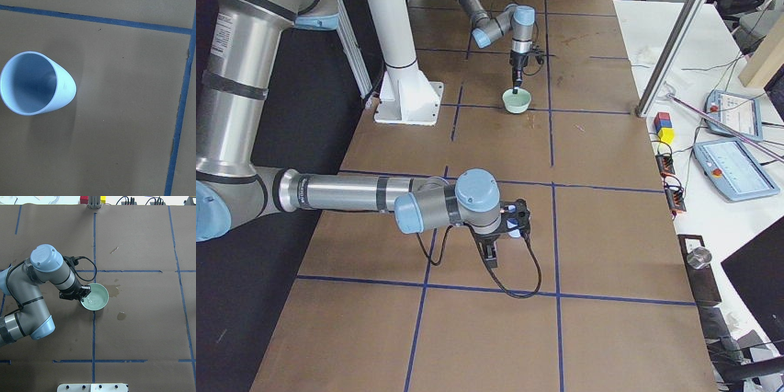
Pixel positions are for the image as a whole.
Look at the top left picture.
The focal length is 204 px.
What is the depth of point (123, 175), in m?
0.331
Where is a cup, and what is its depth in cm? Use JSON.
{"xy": [34, 84], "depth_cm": 32.9}
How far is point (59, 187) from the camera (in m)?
0.341
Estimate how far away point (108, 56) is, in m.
0.350
